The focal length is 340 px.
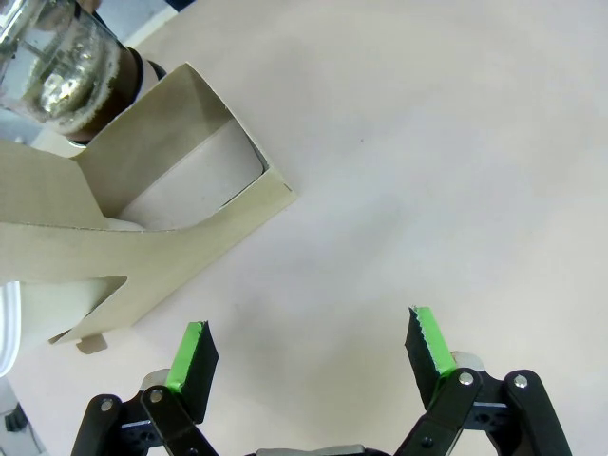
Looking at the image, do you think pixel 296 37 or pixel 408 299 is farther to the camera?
pixel 296 37

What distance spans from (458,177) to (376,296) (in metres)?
0.10

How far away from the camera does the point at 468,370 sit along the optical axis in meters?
0.09

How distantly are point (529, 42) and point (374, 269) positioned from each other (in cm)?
25.1

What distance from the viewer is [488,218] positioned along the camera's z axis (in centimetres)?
22.6

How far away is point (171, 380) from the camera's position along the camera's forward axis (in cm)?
9.8

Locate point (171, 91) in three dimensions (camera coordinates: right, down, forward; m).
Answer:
(-0.082, -0.087, 0.190)

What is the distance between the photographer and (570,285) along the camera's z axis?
0.21 metres

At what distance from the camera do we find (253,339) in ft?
0.80

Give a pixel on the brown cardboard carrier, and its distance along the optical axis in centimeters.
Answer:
(143, 218), 26.6 centimeters

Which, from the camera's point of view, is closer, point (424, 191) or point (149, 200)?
point (424, 191)

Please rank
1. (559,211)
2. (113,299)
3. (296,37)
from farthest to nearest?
(296,37)
(559,211)
(113,299)

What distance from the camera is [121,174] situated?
0.747 feet

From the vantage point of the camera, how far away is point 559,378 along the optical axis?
20.4 centimetres

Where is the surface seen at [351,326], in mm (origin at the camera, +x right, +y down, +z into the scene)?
(33, 66, 235)

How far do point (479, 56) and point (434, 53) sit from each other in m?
0.04

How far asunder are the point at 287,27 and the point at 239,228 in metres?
0.18

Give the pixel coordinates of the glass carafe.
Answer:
[52,57]

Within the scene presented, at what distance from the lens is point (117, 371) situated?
0.26m
